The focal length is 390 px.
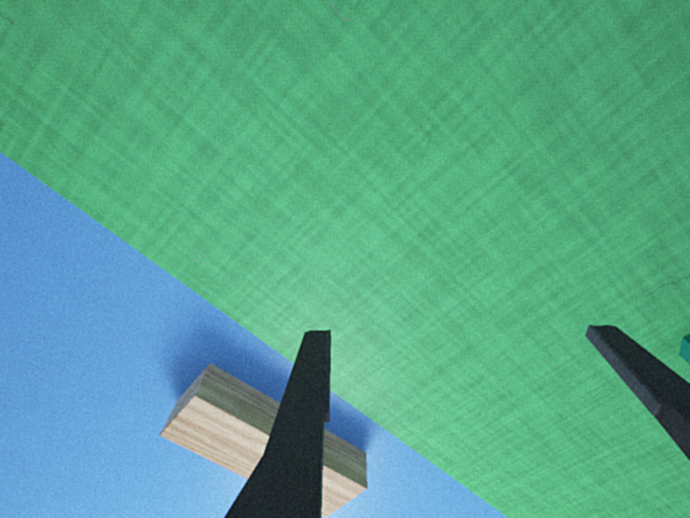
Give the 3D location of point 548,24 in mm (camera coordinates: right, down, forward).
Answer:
(69, -80, 133)

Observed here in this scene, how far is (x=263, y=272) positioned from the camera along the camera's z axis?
0.593 feet

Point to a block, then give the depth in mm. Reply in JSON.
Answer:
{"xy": [243, 430], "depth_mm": 200}

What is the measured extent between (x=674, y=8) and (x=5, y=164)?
0.256 metres

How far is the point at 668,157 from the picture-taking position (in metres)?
0.152

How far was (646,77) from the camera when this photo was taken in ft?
0.459

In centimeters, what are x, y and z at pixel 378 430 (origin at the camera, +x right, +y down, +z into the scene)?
(2.0, 10.0, 23.1)

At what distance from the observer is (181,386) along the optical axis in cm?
21.9

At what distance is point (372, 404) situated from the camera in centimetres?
21.8

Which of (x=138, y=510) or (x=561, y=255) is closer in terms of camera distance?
(x=561, y=255)

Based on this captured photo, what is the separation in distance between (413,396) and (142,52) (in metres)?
0.199

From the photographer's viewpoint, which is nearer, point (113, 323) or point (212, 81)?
point (212, 81)

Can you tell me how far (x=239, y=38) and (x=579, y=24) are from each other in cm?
11.6

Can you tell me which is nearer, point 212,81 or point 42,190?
point 212,81

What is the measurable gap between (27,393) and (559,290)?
0.290m

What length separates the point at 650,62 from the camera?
0.452 feet

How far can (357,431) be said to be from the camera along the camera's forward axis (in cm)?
23.2

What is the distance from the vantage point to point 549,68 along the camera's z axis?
0.457ft
